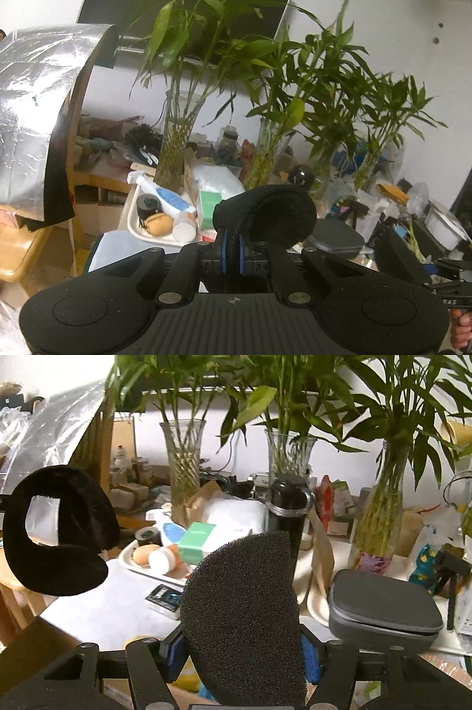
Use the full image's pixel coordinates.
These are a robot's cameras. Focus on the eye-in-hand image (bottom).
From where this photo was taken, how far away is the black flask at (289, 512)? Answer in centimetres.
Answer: about 42.4 cm
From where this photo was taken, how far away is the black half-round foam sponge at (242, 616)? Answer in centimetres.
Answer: about 10.5 cm
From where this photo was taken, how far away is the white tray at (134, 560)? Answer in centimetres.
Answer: about 59.4 cm
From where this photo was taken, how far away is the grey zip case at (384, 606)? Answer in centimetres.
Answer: about 42.2 cm
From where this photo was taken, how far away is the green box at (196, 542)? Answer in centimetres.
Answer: about 55.0 cm
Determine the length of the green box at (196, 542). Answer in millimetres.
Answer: about 95 mm
